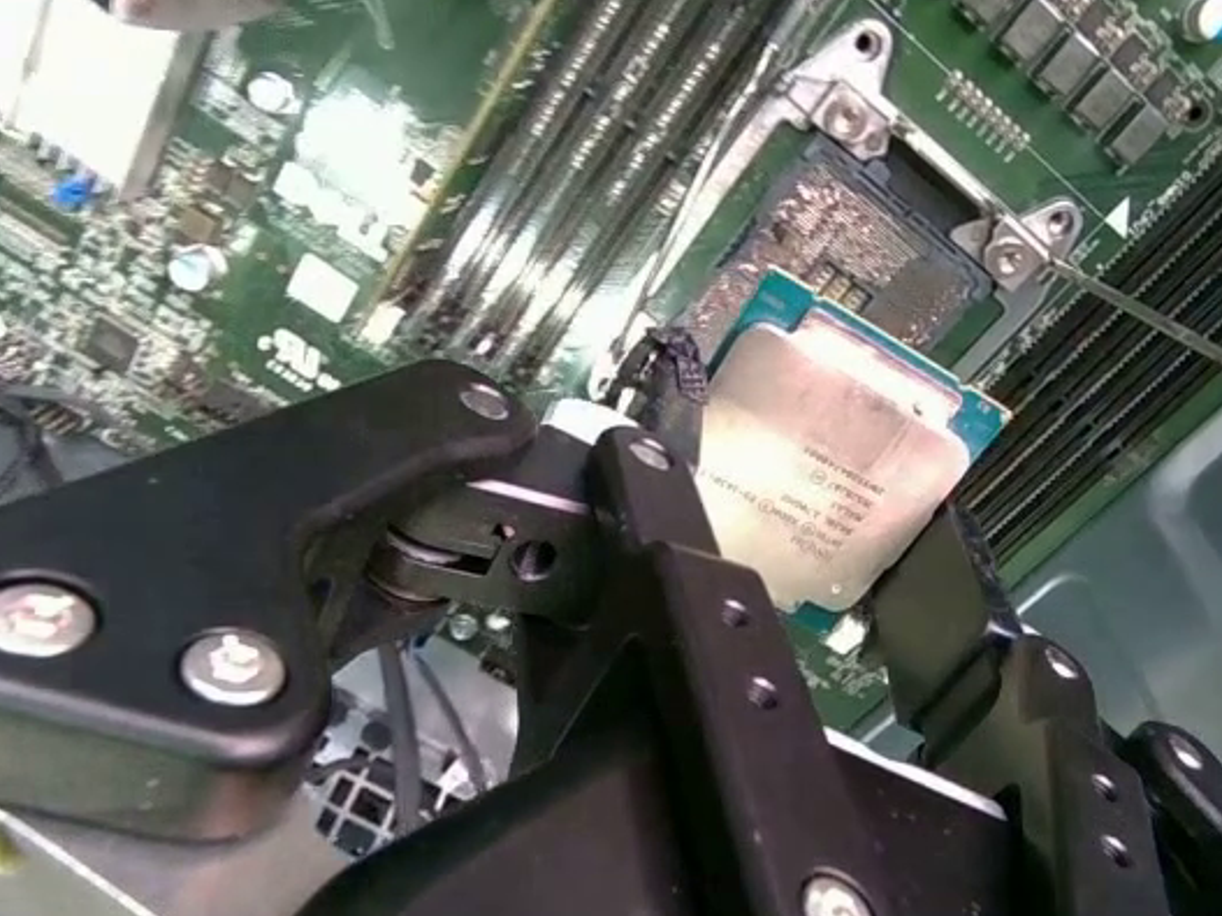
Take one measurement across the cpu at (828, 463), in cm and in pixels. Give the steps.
True span ≈ 4.3 cm
Edge pixels: (712, 384), (923, 528)
Span in the image = √((923 − 712)² + (528 − 384)²) = 255 px
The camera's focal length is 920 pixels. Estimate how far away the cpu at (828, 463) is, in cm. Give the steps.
Distance from the camera = focal length × true span ÷ span in the image = 920 × 4.3 ÷ 255 = 15.5 cm
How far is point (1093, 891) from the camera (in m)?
0.080
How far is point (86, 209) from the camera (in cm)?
20.6
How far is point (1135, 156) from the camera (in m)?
0.188
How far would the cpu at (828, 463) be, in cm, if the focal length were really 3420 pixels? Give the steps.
Distance from the camera = focal length × true span ÷ span in the image = 3420 × 4.3 ÷ 255 = 57.7 cm
